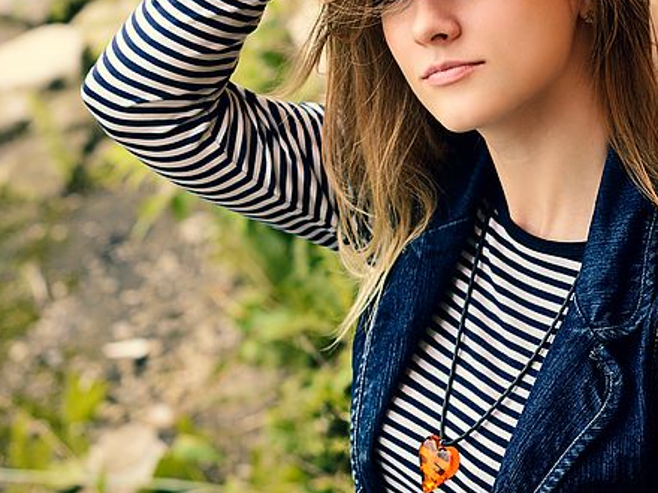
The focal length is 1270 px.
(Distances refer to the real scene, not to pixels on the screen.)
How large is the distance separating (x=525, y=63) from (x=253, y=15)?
432mm

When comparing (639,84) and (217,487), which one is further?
(217,487)

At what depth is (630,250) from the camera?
151cm

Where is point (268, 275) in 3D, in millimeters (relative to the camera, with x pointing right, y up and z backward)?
(-153, -73, -3207)

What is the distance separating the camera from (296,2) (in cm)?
331

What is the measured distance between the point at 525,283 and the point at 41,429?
6.95ft

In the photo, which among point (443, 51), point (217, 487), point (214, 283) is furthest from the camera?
point (214, 283)

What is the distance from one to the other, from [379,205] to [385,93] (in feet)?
0.53

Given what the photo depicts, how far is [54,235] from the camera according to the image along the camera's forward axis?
14.0 feet

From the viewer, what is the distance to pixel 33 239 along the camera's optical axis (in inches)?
167

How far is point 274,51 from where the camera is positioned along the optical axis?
129 inches

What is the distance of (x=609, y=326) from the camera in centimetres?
150

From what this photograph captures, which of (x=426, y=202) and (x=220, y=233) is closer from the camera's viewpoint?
(x=426, y=202)

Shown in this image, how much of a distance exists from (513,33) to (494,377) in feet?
1.55

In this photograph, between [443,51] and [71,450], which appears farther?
[71,450]

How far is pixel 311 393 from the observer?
2.71 metres

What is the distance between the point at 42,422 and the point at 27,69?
6.27 feet

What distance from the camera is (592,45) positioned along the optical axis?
5.09 feet

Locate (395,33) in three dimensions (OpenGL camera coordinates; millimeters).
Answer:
(78, 251, -1499)

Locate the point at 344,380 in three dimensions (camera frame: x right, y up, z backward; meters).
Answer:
(0.03, -0.25, -2.44)

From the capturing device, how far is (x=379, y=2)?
4.89 ft

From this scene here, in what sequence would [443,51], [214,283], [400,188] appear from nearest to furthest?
1. [443,51]
2. [400,188]
3. [214,283]

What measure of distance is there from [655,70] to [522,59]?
29 centimetres
